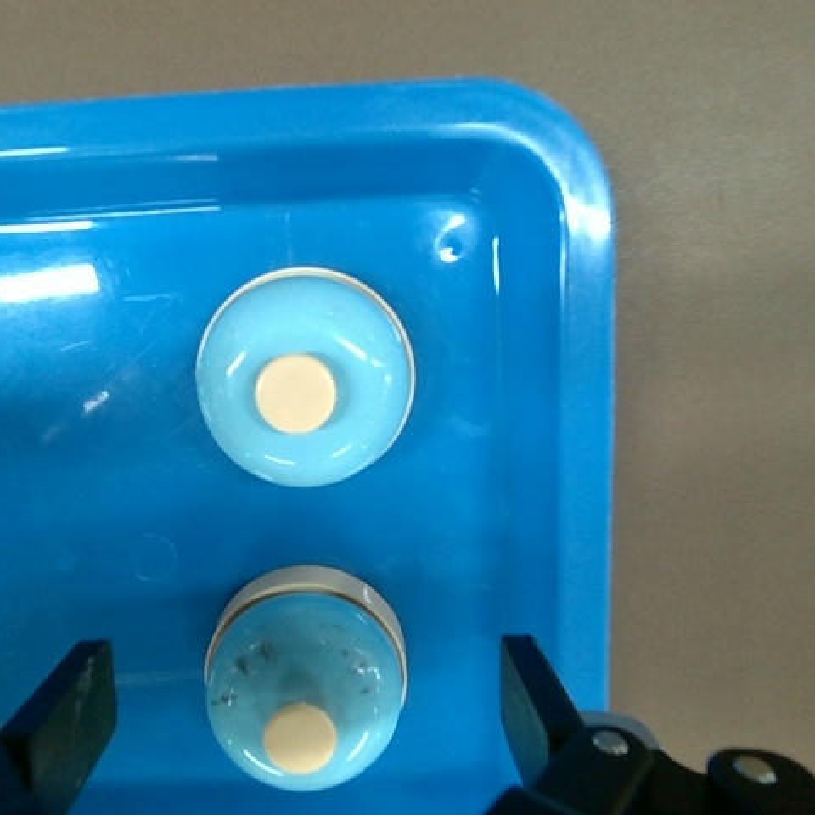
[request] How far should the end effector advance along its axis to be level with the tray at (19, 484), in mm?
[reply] 50 mm
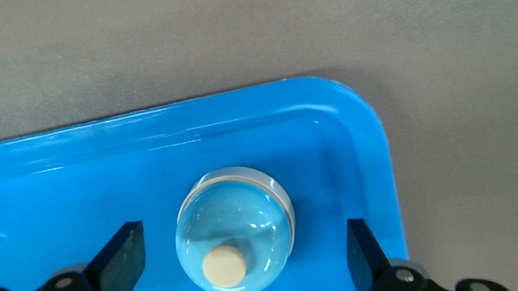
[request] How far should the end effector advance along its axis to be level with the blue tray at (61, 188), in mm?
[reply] 38 mm
